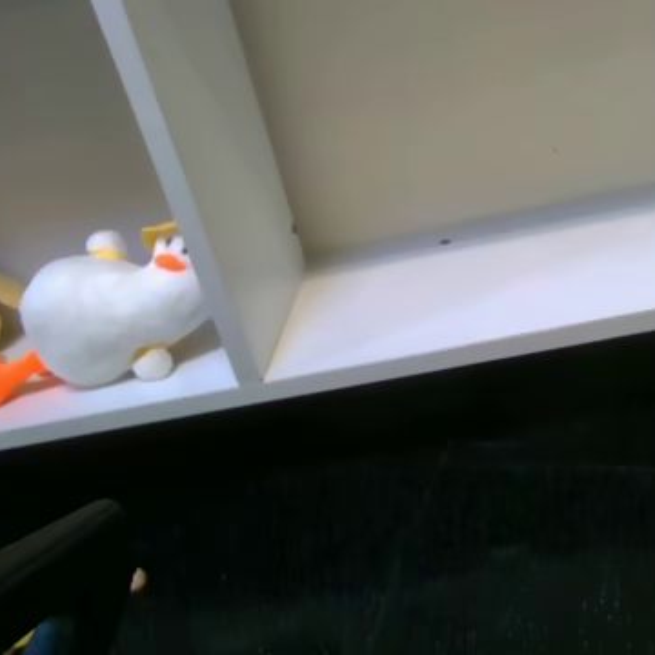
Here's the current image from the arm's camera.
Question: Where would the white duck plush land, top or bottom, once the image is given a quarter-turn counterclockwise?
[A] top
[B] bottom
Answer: B

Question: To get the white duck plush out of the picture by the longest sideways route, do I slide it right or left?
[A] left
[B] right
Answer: B

